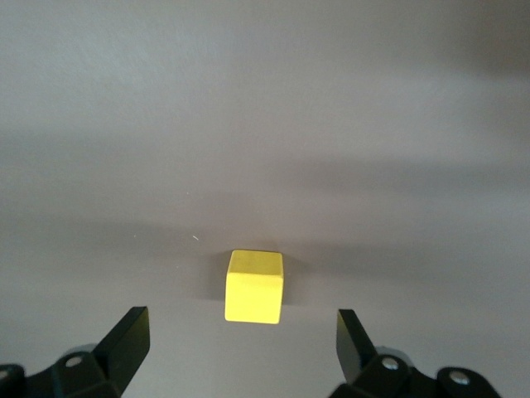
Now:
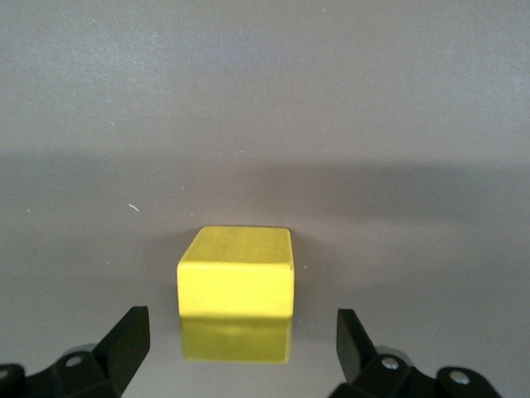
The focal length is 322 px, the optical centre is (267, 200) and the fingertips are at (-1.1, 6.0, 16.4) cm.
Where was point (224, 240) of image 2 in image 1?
[247, 259]
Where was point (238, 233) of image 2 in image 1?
[254, 255]
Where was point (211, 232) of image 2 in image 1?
[239, 254]
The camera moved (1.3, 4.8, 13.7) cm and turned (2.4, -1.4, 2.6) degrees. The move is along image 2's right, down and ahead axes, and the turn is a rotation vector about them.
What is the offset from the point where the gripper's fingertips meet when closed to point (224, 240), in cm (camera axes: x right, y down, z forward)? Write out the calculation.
In image 1: (247, 259)
Lens distortion: small
With the camera's turn undone = (247, 259) rotated by (-2.4, 1.4, -2.6) degrees = (258, 274)
Parallax in x = 258 - 224 = 34 px
Pixels from centre = 258 - 267 = -9 px
Depth = (focal length × move right - pixels from centre × move ahead) / parallax = (322 × 1.3 - (-9) × 13.7) / 34 = (418.6 - (-123.3)) / 34 = 541.9 / 34 = 15.9 cm
Right of the camera = (x - centre x) × depth / focal length = (224 - 267) × 15.9 / 322 = -2.1 cm
Down from the camera = (y - centre y) × depth / focal length = (240 - 200) × 15.9 / 322 = 2.0 cm
From the fingertips = (right, down, depth) - fingertips = (-2.1, 2.0, 15.9) - (-1.1, 6.0, 16.4) = (-1.0, -4.0, -0.5) cm
Would the fingertips close on that exact spot? no
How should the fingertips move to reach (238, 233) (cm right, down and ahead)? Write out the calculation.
In image 1: (254, 255)
Lens distortion: small
With the camera's turn undone = (254, 255) rotated by (-2.4, 1.4, -2.6) degrees = (265, 269)
Parallax in y = 269 - 233 = 36 px
Pixels from centre = 269 - 200 = 69 px
Depth = (focal length × move down - pixels from centre × move ahead) / parallax = (322 × 4.8 - 69 × 13.7) / 36 = (1545.6 - 945.3) / 36 = 600.3 / 36 = 16.7 cm
Right of the camera = (x - centre x) × depth / focal length = (238 - 267) × 16.7 / 322 = -1.5 cm
Down from the camera = (y - centre y) × depth / focal length = (233 - 200) × 16.7 / 322 = 1.7 cm
From the fingertips = (right, down, depth) - fingertips = (-1.5, 1.7, 16.7) - (-1.1, 6.0, 16.4) = (-0.4, -4.3, 0.3) cm
Would the fingertips close on that exact spot? no
